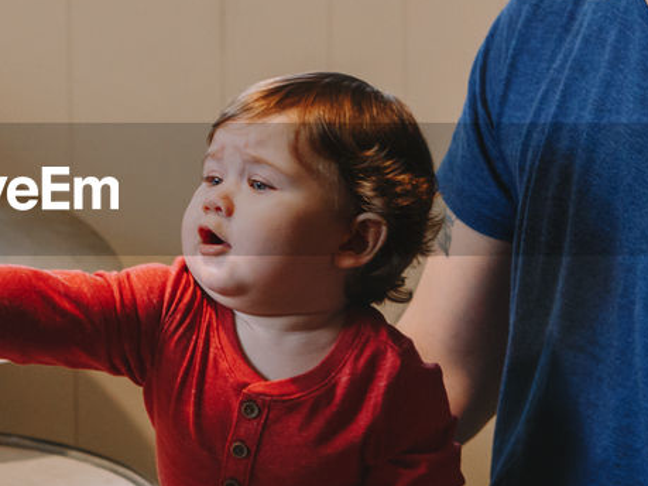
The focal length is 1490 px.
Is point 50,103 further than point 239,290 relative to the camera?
Yes

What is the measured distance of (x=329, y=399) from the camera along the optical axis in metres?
1.05

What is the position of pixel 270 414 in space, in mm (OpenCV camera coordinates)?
(-38, 119, 1045)

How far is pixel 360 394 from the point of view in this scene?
1.06m

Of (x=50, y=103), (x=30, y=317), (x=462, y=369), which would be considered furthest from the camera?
(x=50, y=103)

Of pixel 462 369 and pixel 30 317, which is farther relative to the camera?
pixel 462 369

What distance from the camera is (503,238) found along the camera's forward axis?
3.93 ft

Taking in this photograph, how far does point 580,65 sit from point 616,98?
57 mm

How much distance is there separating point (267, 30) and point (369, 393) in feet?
2.85

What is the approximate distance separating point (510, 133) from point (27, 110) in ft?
2.64

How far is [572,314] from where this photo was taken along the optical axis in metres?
1.10

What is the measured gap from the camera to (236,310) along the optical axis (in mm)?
1086

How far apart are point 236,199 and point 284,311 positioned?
0.28 ft

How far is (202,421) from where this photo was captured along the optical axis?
1068 mm

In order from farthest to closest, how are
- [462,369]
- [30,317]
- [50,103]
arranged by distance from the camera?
[50,103] → [462,369] → [30,317]

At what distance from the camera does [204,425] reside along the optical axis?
1068 millimetres

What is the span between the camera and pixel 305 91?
1.05 meters

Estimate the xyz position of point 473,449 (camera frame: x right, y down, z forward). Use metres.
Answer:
(0.19, 0.26, 1.91)

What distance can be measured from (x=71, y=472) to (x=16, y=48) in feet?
1.81

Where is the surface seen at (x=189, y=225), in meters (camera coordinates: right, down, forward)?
(-0.10, -0.01, 1.07)

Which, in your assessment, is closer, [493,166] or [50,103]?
[493,166]

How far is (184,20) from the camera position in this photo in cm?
181

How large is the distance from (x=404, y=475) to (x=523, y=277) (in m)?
0.19
